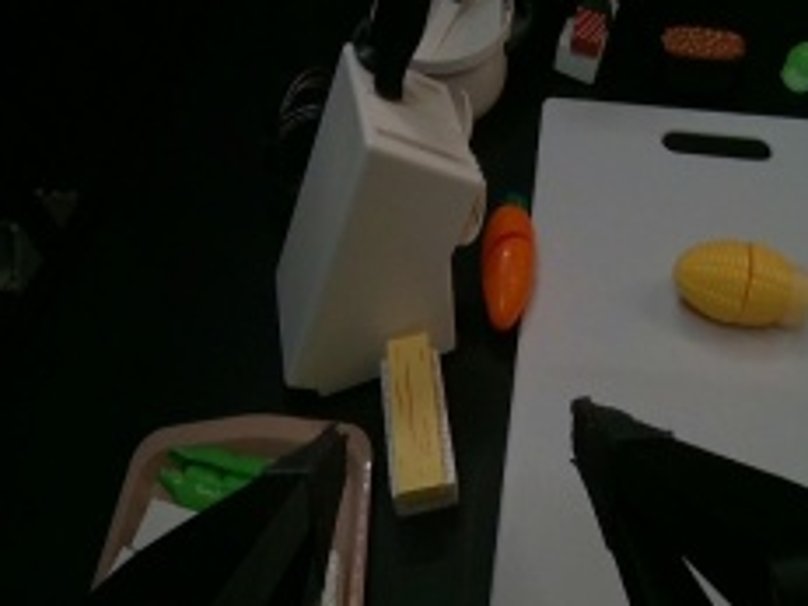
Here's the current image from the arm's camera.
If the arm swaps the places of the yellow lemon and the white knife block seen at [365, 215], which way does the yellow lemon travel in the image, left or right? left
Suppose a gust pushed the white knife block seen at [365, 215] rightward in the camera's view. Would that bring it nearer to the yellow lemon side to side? yes
